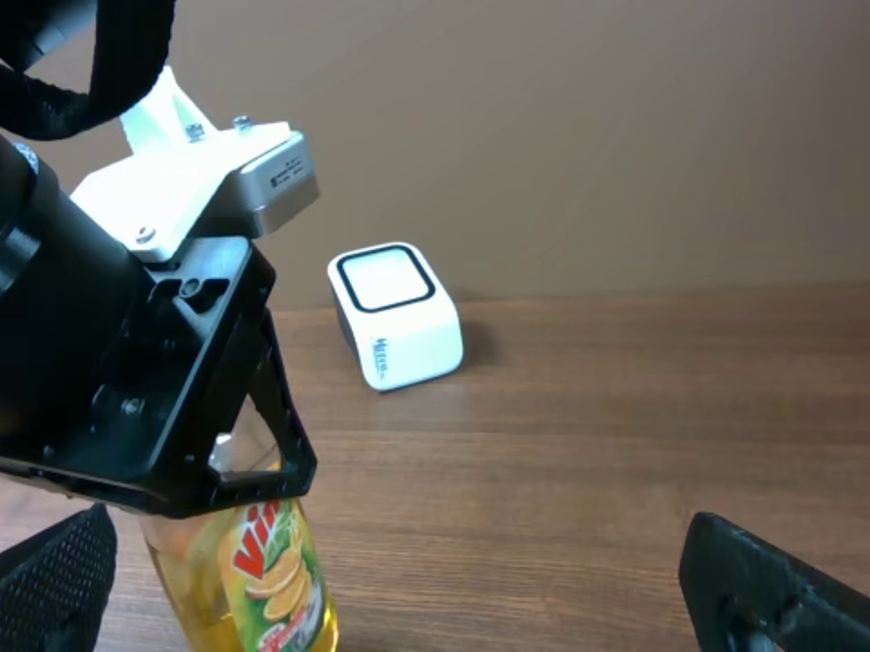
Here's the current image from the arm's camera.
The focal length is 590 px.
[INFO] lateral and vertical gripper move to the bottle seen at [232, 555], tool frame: left 2.1 inches, then down 2.9 inches
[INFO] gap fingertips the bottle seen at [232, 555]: 4.5 inches
